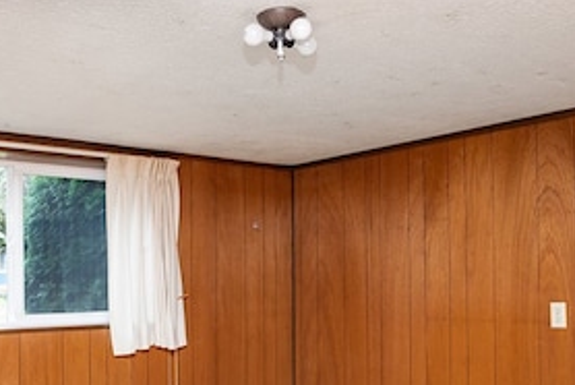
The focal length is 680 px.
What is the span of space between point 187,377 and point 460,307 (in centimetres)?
163

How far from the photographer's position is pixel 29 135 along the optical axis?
3.48 metres

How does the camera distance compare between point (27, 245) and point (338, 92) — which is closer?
point (338, 92)

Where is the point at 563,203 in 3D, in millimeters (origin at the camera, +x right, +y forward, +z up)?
(1287, 3387, -70)

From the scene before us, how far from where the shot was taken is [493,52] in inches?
98.8

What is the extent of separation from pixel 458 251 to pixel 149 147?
1815mm

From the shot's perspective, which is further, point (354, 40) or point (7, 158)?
point (7, 158)

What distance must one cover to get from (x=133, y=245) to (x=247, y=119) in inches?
40.6

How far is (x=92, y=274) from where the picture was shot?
12.3 feet

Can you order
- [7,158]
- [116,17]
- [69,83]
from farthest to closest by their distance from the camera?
[7,158]
[69,83]
[116,17]

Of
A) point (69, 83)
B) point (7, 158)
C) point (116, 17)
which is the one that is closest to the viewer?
point (116, 17)

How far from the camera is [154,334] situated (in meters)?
3.82

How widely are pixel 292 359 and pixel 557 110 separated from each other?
7.48ft

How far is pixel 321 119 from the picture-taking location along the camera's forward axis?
134 inches

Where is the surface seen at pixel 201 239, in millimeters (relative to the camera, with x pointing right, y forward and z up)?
(-545, 4215, -296)

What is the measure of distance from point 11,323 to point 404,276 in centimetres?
221

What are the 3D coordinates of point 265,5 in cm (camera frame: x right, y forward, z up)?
(-7, 200, 52)

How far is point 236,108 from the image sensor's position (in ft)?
10.3

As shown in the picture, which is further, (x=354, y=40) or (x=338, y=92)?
(x=338, y=92)

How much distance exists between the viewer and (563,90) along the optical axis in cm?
304

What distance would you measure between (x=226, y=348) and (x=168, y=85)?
2.07m

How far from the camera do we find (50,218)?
3629mm

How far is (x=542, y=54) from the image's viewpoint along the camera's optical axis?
2.56 meters
